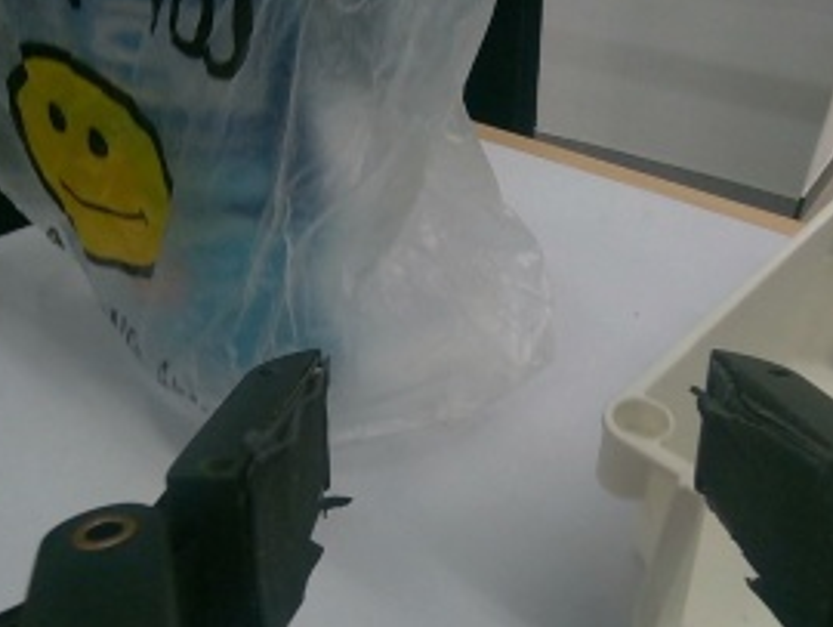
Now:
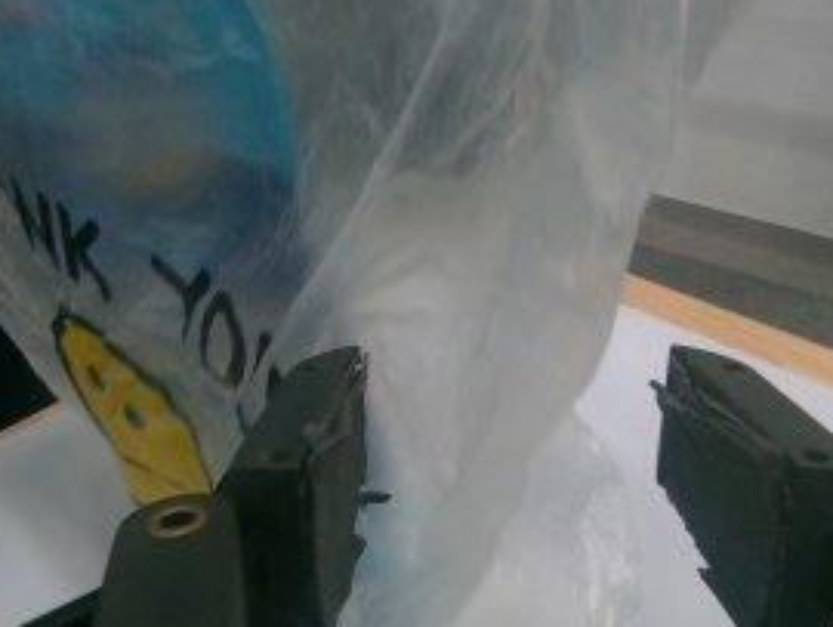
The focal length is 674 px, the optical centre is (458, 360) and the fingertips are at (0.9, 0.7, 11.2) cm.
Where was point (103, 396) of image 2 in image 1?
[63, 140]
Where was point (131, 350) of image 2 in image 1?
[98, 63]
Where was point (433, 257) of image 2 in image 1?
out of view
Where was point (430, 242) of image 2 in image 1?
out of view
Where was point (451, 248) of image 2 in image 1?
out of view
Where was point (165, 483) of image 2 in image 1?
[124, 220]
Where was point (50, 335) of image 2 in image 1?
[5, 97]
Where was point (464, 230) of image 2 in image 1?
out of view
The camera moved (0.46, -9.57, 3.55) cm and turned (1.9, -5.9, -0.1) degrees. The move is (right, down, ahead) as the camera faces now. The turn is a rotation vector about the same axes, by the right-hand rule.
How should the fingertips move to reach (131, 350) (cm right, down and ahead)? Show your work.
In image 1: (98, 63)
Lens distortion: small
With the camera's turn undone = (98, 63) rotated by (-1.9, 5.9, 0.1) degrees = (187, 102)
Shift in y = 102 - 350 = -248 px
Pixels from centre = 102 - 360 = -258 px
Depth = (focal length * move down - pixels from centre * move ahead) / shift = (674 * (-9.57) - (-258) * 3.55) / (-248) = (-6450.18 - (-915.9)) / (-248) = -5534.28 / (-248) = 22.3 cm
Right of the camera = (x - centre x) * depth / focal length = (131 - 458) * 22.3 / 674 = -10.8 cm
Down from the camera = (y - centre y) * depth / focal length = (350 - 360) * 22.3 / 674 = -0.3 cm
Offset = (right, down, depth) - fingertips = (-10.8, -0.3, 22.3) - (0.9, 0.7, 11.2) = (-11.7, -1.0, 11.1) cm
Would the fingertips close on that exact spot? no
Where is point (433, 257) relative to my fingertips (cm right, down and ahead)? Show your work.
In image 1: out of view, so can't triangulate
Depth by eye ≈ 12.4 cm
Right of the camera = (x - centre x) * depth / focal length = (433 - 458) * 12.4 / 674 = -0.5 cm
Down from the camera = (y - centre y) * depth / focal length = (257 - 360) * 12.4 / 674 = -1.9 cm
Offset = (right, down, depth) - fingertips = (-0.5, -1.9, 12.4) - (0.9, 0.7, 11.2) = (-1.4, -2.6, 1.2) cm
Would the fingertips close on that exact spot? no
